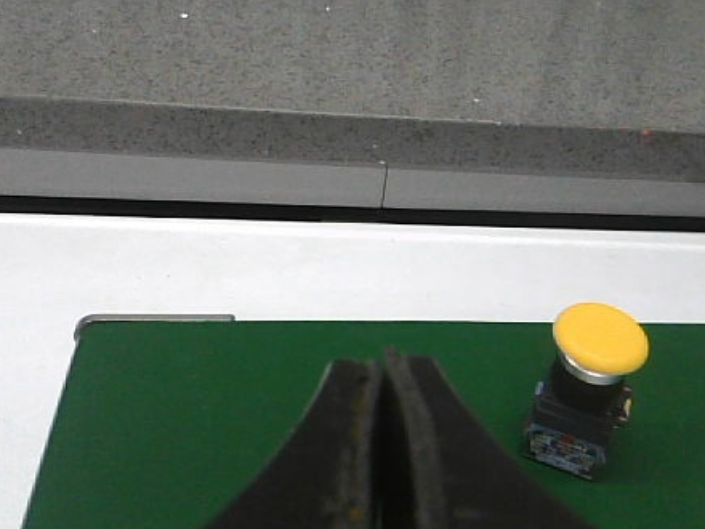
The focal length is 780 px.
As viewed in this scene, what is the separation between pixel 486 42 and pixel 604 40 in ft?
0.36

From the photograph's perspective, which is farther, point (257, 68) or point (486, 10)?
point (486, 10)

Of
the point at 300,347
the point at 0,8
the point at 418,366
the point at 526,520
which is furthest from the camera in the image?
the point at 0,8

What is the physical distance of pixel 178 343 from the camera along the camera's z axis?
0.40 metres

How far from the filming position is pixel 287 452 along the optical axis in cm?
9.1

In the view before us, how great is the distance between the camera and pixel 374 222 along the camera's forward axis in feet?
2.01

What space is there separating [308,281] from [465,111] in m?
0.17

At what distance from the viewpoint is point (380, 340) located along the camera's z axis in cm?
41.4

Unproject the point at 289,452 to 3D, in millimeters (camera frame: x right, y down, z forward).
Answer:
(-7, 21, 91)

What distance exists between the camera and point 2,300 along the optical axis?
0.52m

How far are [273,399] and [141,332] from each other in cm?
8.0

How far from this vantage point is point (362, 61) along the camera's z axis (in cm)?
61.2

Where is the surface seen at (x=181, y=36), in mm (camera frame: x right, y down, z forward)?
(-135, -181, 623)

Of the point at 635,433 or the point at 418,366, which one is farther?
the point at 635,433

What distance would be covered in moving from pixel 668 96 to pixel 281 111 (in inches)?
11.94

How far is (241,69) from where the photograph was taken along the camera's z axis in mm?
585

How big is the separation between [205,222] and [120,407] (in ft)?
0.80

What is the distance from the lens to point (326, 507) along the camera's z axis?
3.02 inches

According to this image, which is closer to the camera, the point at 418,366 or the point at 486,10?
the point at 418,366

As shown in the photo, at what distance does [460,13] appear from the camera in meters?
0.71

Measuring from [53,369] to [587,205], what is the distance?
0.41m

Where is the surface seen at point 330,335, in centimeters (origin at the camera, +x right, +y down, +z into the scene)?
(-1.1, 3.7, 41.4)

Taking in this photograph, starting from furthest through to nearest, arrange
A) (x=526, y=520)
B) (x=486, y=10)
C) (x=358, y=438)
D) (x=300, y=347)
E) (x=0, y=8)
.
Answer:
(x=486, y=10) > (x=0, y=8) > (x=300, y=347) > (x=358, y=438) > (x=526, y=520)
